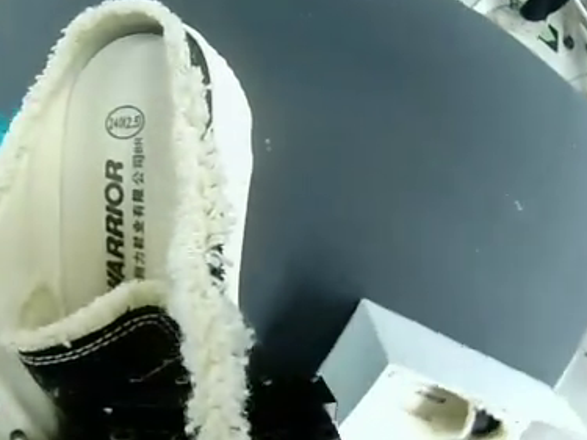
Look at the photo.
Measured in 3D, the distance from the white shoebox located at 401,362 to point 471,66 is 324 millimeters.
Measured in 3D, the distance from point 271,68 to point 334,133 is 97 millimeters.
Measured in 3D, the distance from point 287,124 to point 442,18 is 240 millimeters.
